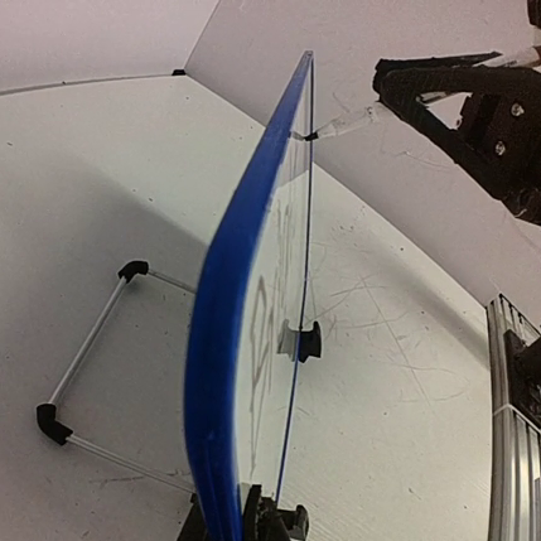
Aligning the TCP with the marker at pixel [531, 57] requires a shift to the right.
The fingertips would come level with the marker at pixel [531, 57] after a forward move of 0.124 m.
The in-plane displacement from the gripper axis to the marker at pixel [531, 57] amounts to 0.141 m right and 0.125 m up.
